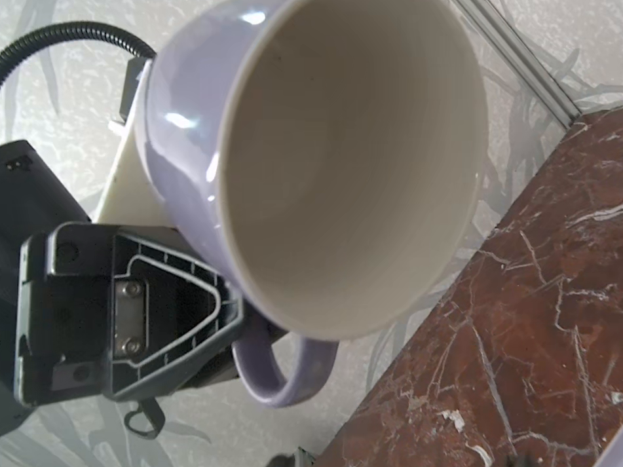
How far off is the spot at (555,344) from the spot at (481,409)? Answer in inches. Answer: 3.9 inches.
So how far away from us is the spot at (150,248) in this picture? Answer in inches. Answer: 7.6 inches.
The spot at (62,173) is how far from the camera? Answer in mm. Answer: 715 millimeters.
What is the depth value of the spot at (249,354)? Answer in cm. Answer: 15.9 centimeters.
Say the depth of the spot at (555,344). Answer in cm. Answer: 40.4 centimeters.
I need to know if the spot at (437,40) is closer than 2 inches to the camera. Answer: No.
